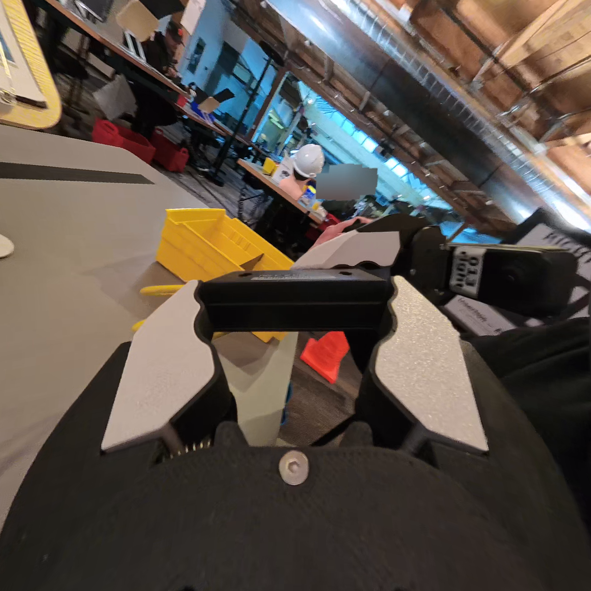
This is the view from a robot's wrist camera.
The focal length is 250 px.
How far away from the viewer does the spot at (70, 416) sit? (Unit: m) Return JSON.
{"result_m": 0.062}
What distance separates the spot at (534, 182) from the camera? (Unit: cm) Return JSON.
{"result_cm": 333.7}
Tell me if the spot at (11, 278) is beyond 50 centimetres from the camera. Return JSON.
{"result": false}
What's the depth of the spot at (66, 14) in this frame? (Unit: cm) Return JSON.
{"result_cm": 149.8}
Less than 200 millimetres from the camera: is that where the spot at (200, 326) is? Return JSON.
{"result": true}
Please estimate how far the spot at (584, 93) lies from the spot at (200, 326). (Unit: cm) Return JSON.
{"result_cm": 485.0}
